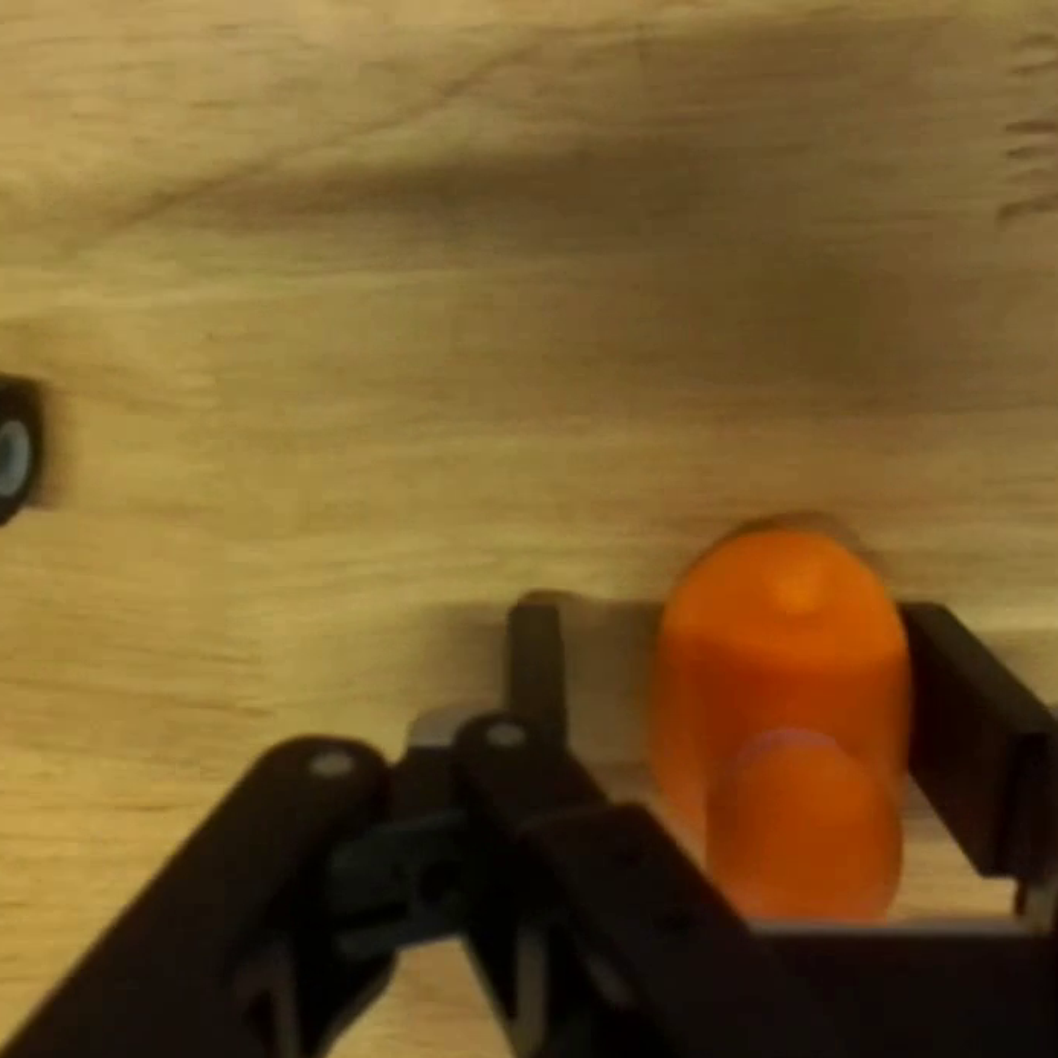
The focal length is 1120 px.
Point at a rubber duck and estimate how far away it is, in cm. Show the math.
Pixel: (785, 687)
Edge pixels: (649, 716), (909, 724)
Span in pixels = √((909 − 649)² + (724 − 716)²) = 260 px
Physical span ≈ 3.5 cm
Depth = focal length × physical span / span in pixels = 1120 × 3.5 / 260 = 15.1 cm
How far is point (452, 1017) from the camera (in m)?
0.202
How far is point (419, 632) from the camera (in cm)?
17.6
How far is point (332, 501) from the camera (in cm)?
17.0
